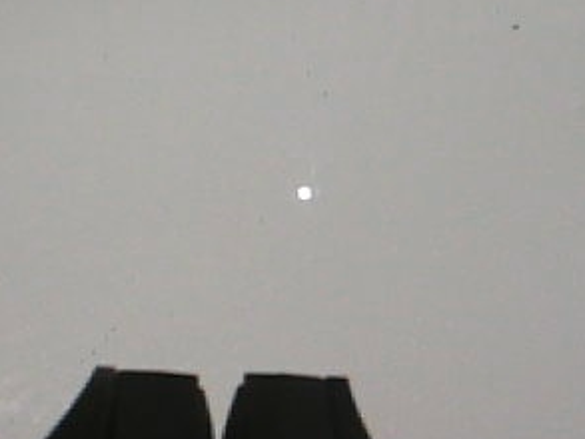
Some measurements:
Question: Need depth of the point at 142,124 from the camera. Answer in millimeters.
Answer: Its depth is about 648 millimeters.

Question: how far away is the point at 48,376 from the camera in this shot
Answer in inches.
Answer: 18.4 inches.

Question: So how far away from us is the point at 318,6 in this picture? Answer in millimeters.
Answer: Estimated at 776 millimeters.

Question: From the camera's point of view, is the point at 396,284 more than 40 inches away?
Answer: no

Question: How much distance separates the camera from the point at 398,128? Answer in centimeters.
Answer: Its depth is about 63.3 centimeters.

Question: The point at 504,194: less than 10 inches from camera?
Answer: no

